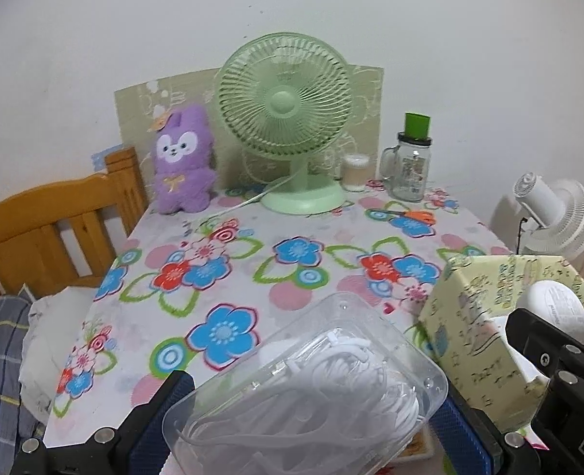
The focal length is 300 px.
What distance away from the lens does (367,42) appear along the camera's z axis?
1.802ft

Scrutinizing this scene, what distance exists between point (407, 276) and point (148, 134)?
1.993 ft

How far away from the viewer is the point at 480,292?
0.269 m

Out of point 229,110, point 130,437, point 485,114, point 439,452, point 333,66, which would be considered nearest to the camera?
point 130,437

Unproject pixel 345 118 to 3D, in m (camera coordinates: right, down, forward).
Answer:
(0.082, -0.194, 0.448)

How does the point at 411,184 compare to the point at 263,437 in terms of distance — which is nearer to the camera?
the point at 263,437

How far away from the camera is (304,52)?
1.247 ft

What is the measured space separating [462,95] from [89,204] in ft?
3.170

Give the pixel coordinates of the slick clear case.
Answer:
(304, 417)

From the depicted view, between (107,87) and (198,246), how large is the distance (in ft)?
1.503

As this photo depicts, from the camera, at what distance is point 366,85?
0.606 metres

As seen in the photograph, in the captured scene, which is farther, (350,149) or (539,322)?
(350,149)

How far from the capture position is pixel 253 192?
0.657 metres

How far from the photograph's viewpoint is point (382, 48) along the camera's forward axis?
557 millimetres

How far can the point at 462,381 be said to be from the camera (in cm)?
21.2

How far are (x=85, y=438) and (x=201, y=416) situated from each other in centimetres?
24.7

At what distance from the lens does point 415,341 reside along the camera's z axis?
293 millimetres

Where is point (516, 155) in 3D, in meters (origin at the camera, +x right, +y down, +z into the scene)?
(0.676, -0.292, 0.705)
